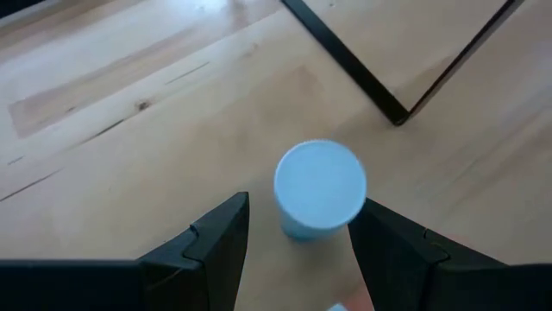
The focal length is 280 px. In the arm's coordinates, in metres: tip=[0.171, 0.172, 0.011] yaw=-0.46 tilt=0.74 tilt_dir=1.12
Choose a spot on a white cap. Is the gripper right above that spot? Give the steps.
White cap: at (319, 187)
Going straight down, the gripper lands at: (303, 206)
Gap right in the image: about 0.002 m
Gap up in the image: about -0.002 m
Image right, in the arm's axes = (cos(yaw), sin(yaw)) = (cos(-0.46), sin(-0.46)) = (0.896, -0.444)
Image up, in the arm's axes = (-sin(yaw), cos(yaw)) = (0.444, 0.896)
Move = gap right * image right + gap up * image up = 0.002 * (0.896, -0.444) + (-0.002) * (0.444, 0.896) = (0.001, -0.003) m
Target = tip + move = (0.171, 0.172) + (0.001, -0.003) = (0.172, 0.169) m
Length of the move = sqrt(0.001^2 + (-0.003)^2) = 0.003 m
Lined up (within 0.02 m)? 0.003 < 0.02, so yes
